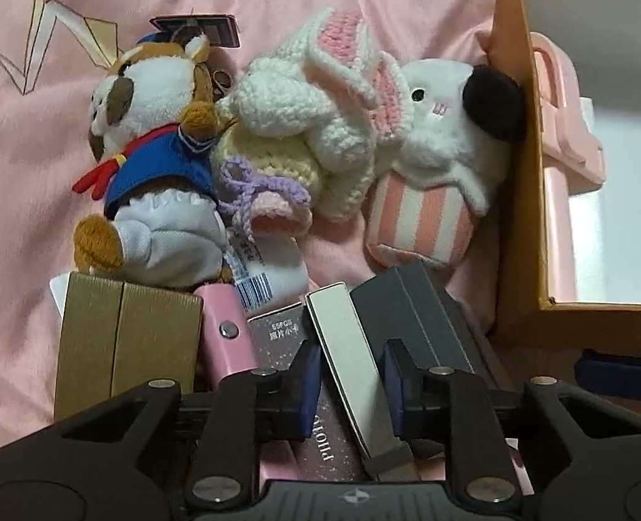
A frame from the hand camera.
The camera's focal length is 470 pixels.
> In terms of distance from the camera, does the point at (94, 106) exceed the point at (129, 449)?
Yes.
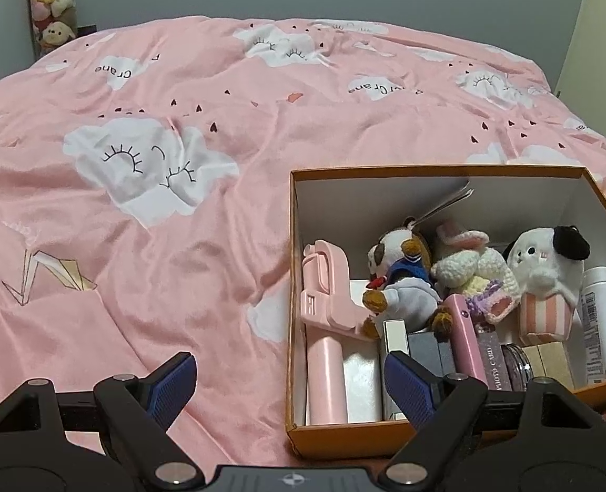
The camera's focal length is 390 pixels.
> In terms of distance from the camera, does the point at (175, 215) exceed the point at (520, 79)?
No.
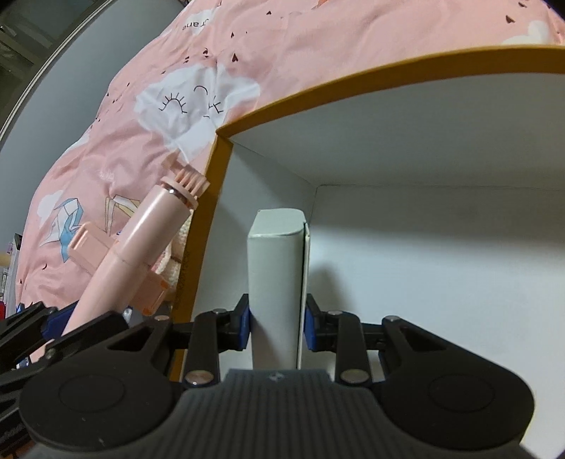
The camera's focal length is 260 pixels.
> In terms of distance from the camera, does the point at (376, 209) exceed the point at (302, 63)?
No.
